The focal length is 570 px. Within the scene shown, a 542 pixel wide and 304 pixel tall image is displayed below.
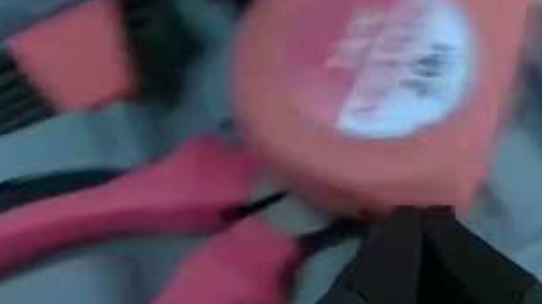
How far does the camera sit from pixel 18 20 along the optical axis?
158 millimetres

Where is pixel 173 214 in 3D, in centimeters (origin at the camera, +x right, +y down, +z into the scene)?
(-1.9, 1.3, 12.4)

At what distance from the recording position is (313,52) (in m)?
0.11

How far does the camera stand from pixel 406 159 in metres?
0.10

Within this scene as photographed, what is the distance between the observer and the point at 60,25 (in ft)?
0.50

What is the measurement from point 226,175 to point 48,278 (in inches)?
1.67

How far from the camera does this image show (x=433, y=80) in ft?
0.34

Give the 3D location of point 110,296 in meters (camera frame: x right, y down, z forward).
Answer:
(-0.032, 0.029, 0.125)

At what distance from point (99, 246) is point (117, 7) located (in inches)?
2.47

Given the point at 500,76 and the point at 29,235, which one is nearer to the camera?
the point at 500,76

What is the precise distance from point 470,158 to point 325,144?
26 mm

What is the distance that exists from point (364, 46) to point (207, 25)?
6.0cm

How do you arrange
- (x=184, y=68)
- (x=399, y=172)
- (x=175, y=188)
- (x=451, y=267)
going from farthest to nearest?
(x=184, y=68) → (x=175, y=188) → (x=399, y=172) → (x=451, y=267)

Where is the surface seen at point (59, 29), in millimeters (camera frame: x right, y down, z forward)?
(-52, -31, 153)

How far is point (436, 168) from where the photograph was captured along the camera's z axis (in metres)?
0.10

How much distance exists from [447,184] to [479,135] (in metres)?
0.01

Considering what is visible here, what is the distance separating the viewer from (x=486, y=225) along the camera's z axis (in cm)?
10.8

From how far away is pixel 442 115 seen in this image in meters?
0.10

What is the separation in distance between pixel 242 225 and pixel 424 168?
0.04 m

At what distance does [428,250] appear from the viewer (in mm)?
84

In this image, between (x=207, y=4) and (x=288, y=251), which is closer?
(x=288, y=251)

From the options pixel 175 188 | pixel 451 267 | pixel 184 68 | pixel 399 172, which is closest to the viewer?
pixel 451 267

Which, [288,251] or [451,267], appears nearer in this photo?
[451,267]
